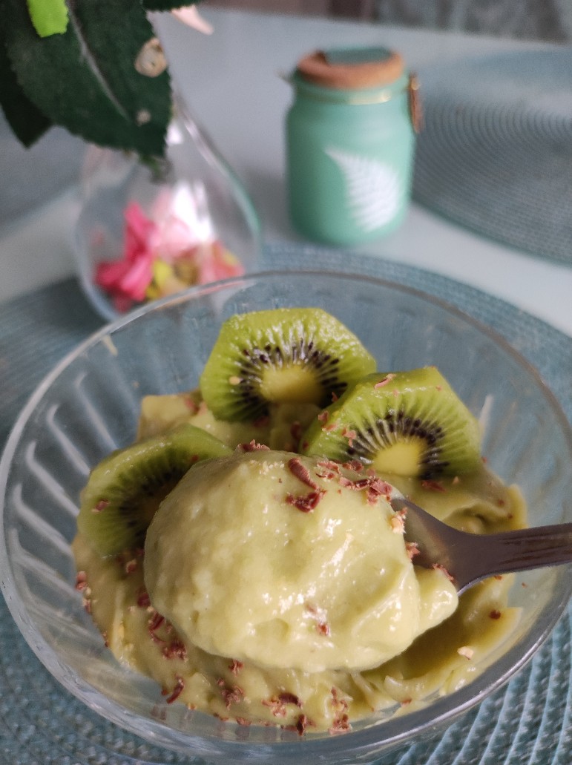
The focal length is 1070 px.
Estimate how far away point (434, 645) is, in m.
0.303
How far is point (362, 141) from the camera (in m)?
0.428
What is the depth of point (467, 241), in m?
0.462
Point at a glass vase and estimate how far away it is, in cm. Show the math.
Location: (162, 221)
Endpoints: (80, 276), (233, 172)
Size in the image = sqrt((233 - 80)^2 + (276 - 172)^2) = 185 px
True size: about 7.4 cm
Distance = focal length * true size / size in the image = 1070 * 7.4 / 185 = 42.8 cm
